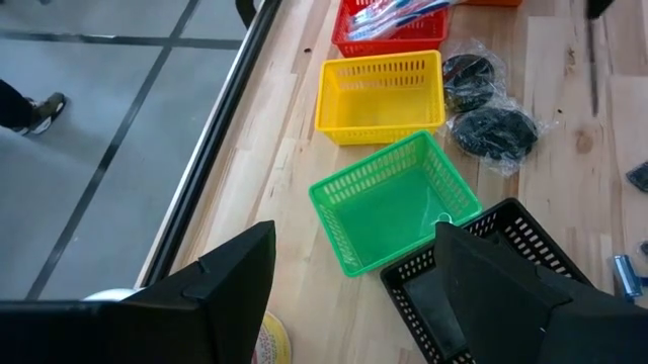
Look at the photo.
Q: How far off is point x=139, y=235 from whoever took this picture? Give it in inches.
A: 58in
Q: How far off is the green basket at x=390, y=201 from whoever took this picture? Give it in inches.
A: 16in
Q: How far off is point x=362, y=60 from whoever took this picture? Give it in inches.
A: 17in
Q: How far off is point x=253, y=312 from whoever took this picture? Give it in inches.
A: 3in
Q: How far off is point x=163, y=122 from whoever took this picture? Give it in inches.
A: 68in
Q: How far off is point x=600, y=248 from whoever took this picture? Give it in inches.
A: 13in
